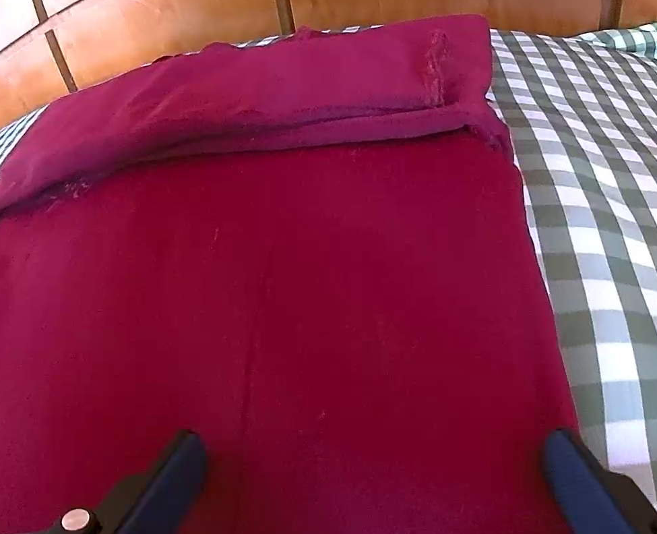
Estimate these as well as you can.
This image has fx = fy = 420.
Distance from the garment near <272, 340> to pixel <210, 365>? If something is missing from the image, reply "absent".
Answer: 0.9 inches
Could you check if pixel <555, 244> is closer to the camera than 9 inches? Answer yes or no.
Answer: Yes
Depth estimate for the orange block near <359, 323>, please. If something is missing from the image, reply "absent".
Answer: absent
